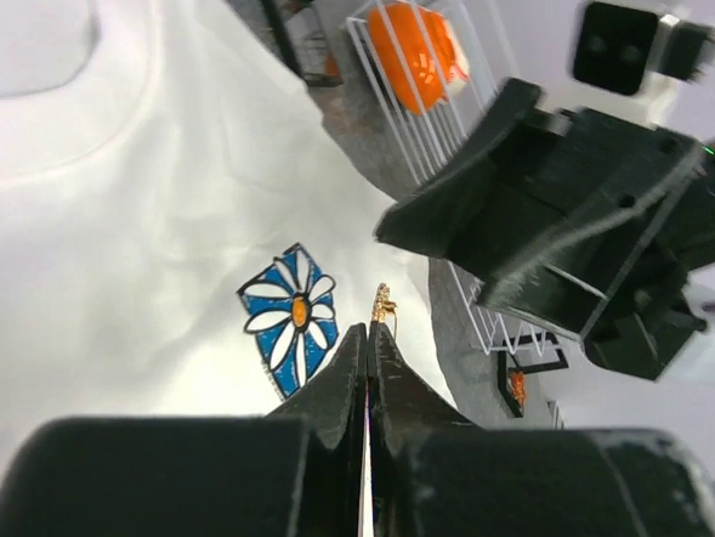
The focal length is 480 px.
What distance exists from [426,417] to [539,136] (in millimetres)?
206

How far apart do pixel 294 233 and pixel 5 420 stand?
177 millimetres

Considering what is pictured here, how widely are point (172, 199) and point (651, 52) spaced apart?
0.763ft

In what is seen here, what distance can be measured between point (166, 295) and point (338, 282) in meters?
0.133

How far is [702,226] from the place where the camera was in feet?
0.852

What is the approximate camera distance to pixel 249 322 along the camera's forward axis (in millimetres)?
242

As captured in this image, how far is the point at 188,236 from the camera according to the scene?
224 millimetres

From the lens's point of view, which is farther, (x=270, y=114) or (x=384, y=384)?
(x=270, y=114)

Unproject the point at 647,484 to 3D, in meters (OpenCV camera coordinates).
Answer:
(0.019, 0.014, 0.030)

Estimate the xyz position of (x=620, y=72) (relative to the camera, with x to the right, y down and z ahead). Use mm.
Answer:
(130, -97, 230)

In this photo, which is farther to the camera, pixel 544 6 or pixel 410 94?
pixel 544 6

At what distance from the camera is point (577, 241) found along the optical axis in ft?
0.594

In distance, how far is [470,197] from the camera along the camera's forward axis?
0.770 ft

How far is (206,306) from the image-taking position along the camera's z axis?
0.223 meters

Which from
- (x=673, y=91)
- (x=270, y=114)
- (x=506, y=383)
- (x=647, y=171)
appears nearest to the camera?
(x=647, y=171)

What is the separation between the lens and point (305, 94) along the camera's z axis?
0.342m

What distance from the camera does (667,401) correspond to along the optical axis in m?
0.769

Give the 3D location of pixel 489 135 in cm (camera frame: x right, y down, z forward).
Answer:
(6.5, -6.5, 23.1)

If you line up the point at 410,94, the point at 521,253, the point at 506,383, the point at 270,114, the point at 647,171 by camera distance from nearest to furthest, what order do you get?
the point at 521,253 → the point at 647,171 → the point at 270,114 → the point at 410,94 → the point at 506,383

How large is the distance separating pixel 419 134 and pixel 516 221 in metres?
0.347

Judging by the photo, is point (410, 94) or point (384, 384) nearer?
point (384, 384)

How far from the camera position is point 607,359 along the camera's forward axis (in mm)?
309

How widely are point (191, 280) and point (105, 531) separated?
0.656 ft
